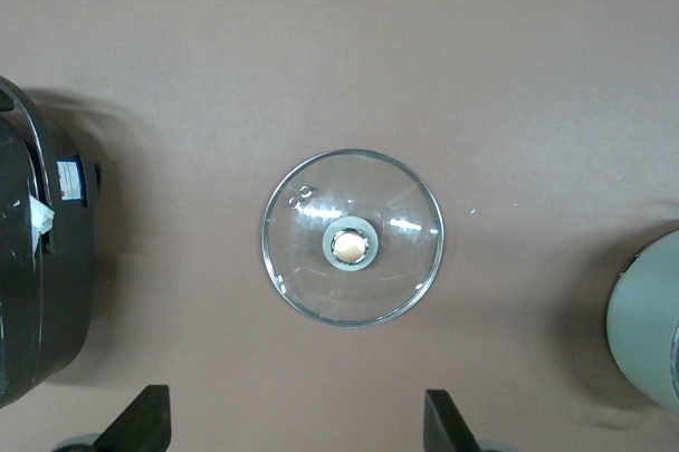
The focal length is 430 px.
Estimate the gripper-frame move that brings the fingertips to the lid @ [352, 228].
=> right by 0.043 m, then up by 0.055 m, then forward by 0.379 m
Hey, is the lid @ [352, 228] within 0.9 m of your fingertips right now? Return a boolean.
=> true
